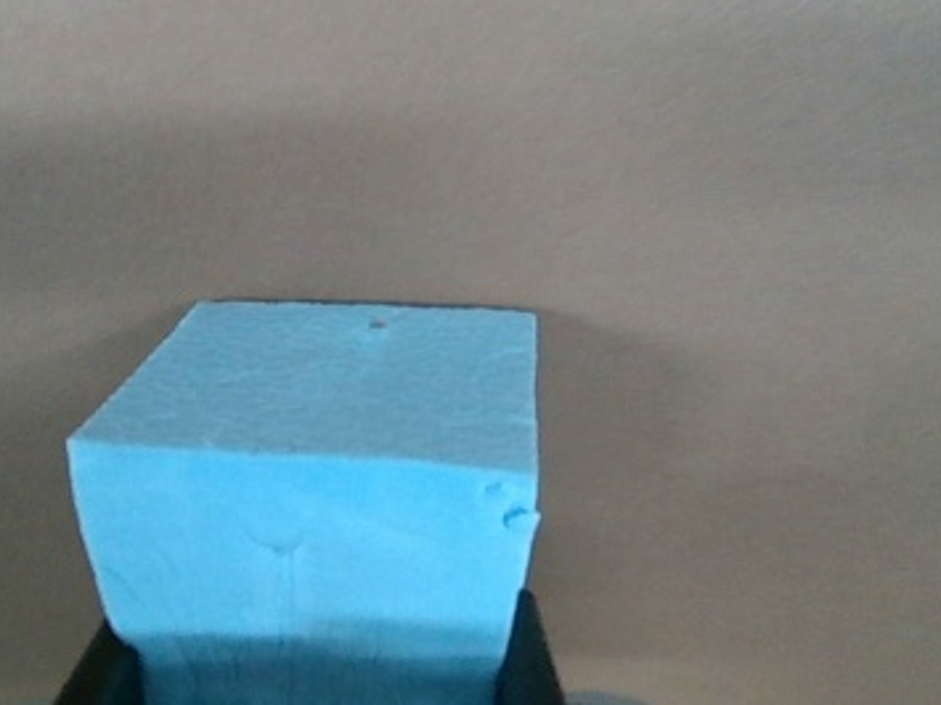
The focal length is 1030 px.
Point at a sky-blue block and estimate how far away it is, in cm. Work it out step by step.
Location: (308, 481)
Endpoints: (95, 573), (519, 585)
Size in the image = sqrt((519 - 95)^2 + (585 - 573)^2) = 424 px
Real size: about 5.5 cm
Depth = focal length * real size / size in the image = 1030 * 5.5 / 424 = 13.4 cm
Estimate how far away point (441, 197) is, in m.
0.174
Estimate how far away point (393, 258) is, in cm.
17.7
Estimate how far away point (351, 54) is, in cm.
17.0
